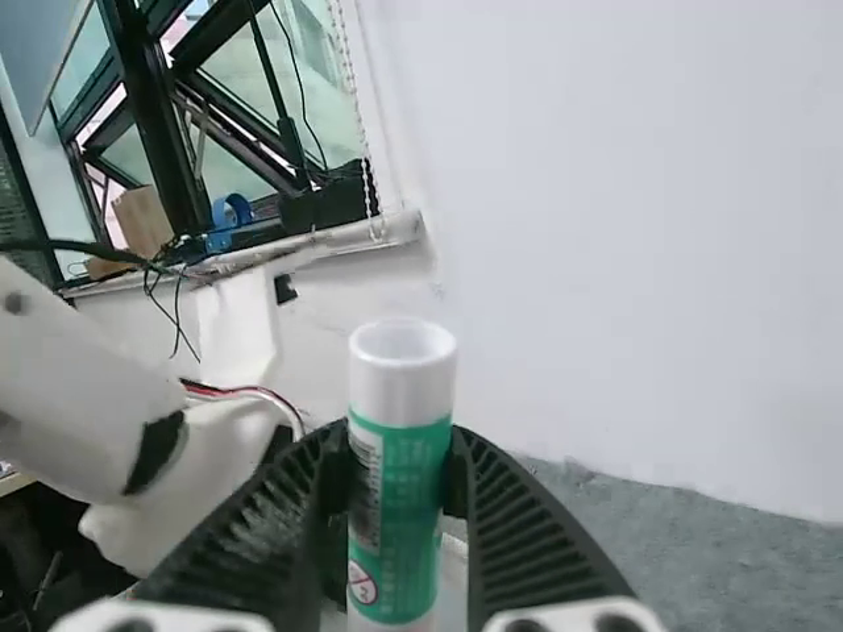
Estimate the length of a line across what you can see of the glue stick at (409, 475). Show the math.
Physical size: about 1.7 cm
Edge pixels: (356, 474), (440, 476)
Size in the image = sqrt((440 - 356)^2 + (476 - 474)^2) = 84 px
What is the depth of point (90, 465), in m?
0.136
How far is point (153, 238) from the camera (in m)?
1.438
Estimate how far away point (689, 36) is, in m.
0.399
